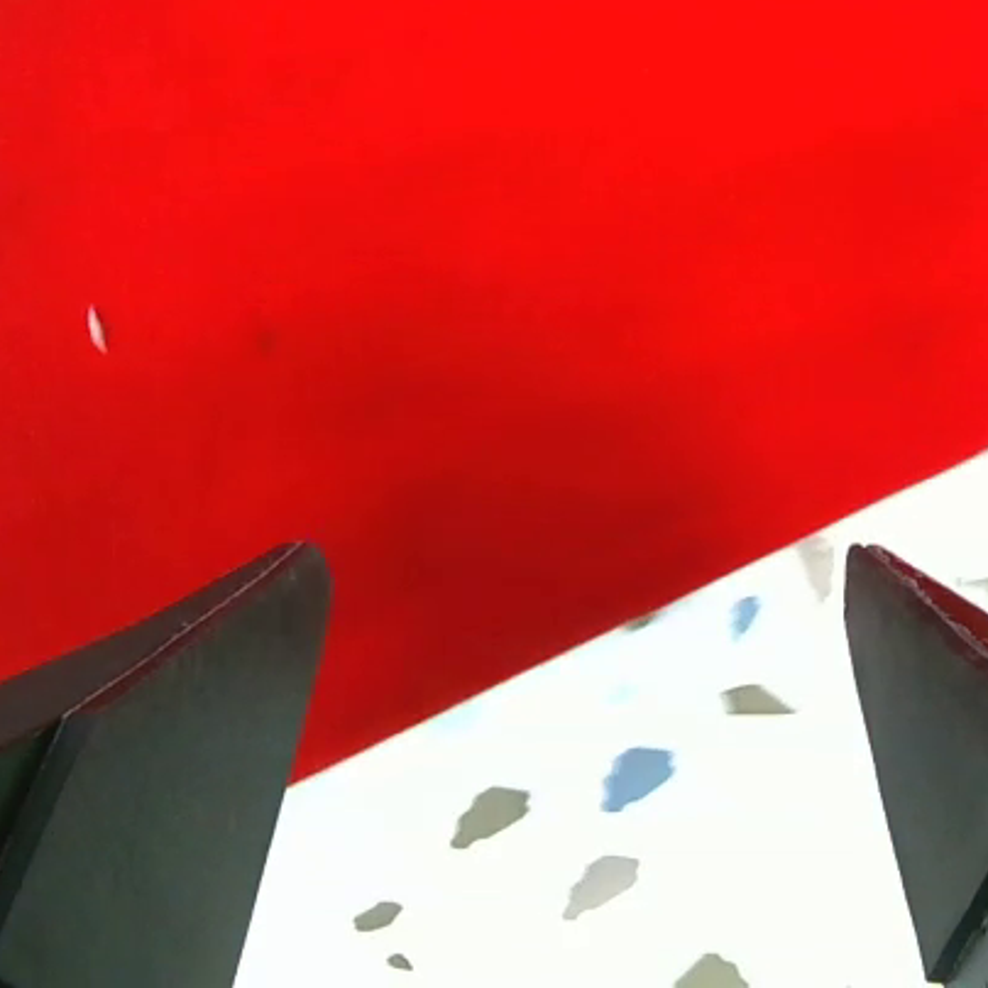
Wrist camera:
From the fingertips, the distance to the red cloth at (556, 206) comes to 7.1 centimetres.
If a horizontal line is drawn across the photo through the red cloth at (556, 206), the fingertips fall below it.
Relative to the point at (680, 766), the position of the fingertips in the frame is higher.
